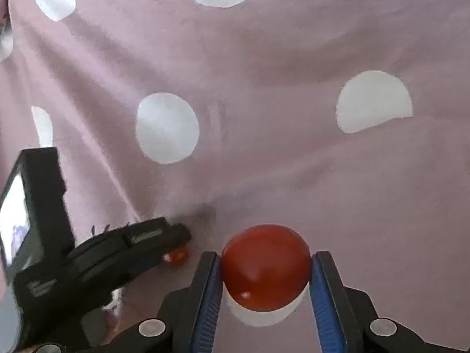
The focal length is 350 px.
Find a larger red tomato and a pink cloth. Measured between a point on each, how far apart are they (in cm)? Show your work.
Larger red tomato: at (266, 264), depth ≈ 11.4 cm
Pink cloth: at (355, 29), depth ≈ 26.5 cm
Offset across the image ≈ 16.2 cm
Depth offset = 26.5 − 11.4 = 15.1 cm
Total distance = √(offset across the image² + depth offset²) = √(16.2² + 15.1²) = 22.1 cm
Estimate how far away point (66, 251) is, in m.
0.17
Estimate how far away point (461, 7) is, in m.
0.23
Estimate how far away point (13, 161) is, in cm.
40.7
